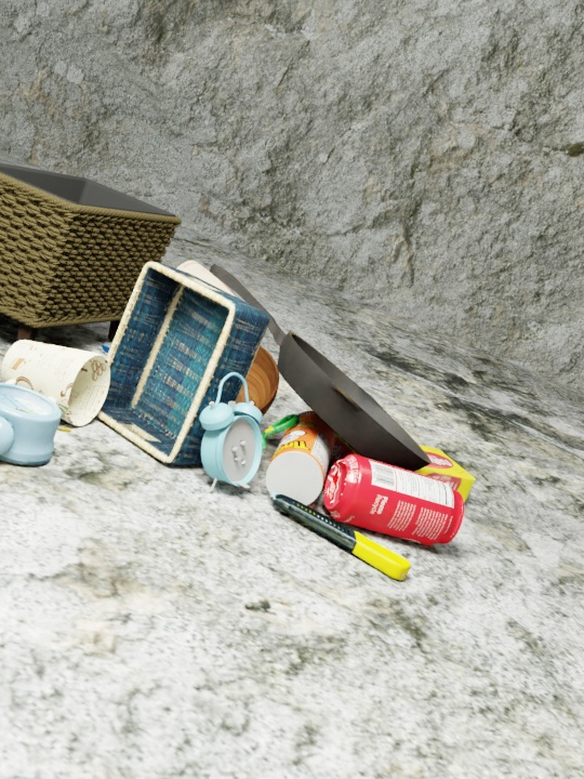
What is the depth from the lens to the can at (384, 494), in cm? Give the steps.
Opposite edges: (324, 481), (462, 522)
True span across the view: about 15.8 cm
Span in the image = sqrt((462 - 324)^2 + (522 - 481)^2) = 144 px
Focal length: about 990 px
Distance = focal length * true span / span in the image = 990 * 15.8 / 144 = 108.6 cm
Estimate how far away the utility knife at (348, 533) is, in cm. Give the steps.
Opposite edges: (273, 496), (408, 574)
True span across the view: about 15.9 cm
Span in the image = sqrt((408 - 273)^2 + (574 - 496)^2) = 156 px
Distance = focal length * true span / span in the image = 990 * 15.9 / 156 = 100.9 cm
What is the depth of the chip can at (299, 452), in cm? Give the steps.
Opposite edges: (305, 411), (305, 505)
True span across the view: about 10.9 cm
Span in the image = 505 - 411 = 94 px
Distance = focal length * true span / span in the image = 990 * 10.9 / 94 = 114.8 cm
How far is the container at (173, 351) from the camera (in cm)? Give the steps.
Opposite edges: (212, 286), (137, 445)
True span across the view: about 19.4 cm
Span in the image = sqrt((212 - 137)^2 + (445 - 286)^2) = 176 px
Distance = focal length * true span / span in the image = 990 * 19.4 / 176 = 109.1 cm
